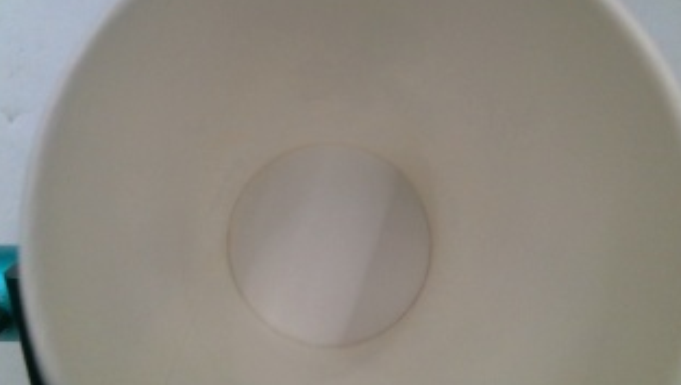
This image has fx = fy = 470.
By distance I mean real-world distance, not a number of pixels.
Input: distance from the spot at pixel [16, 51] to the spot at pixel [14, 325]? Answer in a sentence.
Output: It comes to 10.1 centimeters.
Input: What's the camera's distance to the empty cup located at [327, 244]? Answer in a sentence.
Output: Its depth is about 12.8 centimeters.
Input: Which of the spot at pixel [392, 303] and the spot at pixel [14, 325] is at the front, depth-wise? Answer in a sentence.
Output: That would be the spot at pixel [14, 325].
